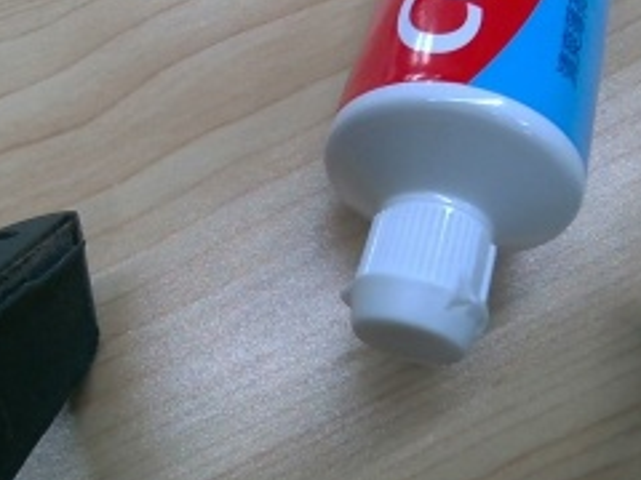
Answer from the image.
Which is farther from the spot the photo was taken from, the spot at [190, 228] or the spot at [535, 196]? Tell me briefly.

The spot at [190, 228] lies farther out.

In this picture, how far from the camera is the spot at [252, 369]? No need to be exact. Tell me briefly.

I'd say 96 mm.

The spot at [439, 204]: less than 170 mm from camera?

Yes

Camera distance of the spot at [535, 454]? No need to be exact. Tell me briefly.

Depth: 90 mm.

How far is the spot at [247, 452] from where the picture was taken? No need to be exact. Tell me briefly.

Depth: 91 mm.

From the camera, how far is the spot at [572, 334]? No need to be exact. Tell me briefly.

About 97 mm.

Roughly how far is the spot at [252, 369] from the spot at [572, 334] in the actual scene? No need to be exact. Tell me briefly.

Approximately 54 mm.

